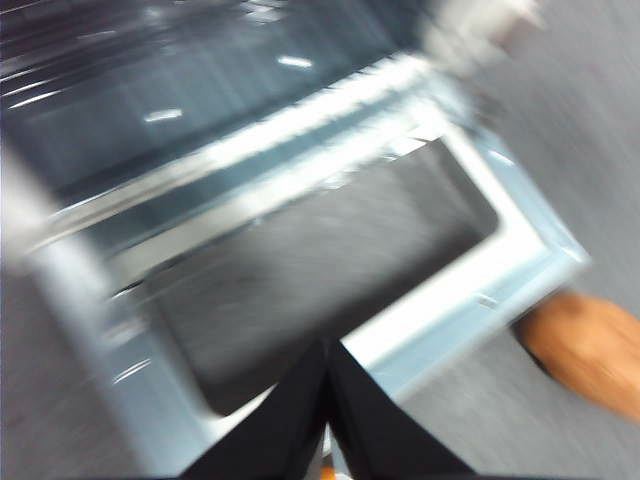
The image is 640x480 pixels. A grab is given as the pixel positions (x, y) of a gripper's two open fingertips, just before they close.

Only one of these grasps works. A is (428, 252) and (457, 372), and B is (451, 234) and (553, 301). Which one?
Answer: A

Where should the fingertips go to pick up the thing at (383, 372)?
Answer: [[415, 255], [509, 336]]

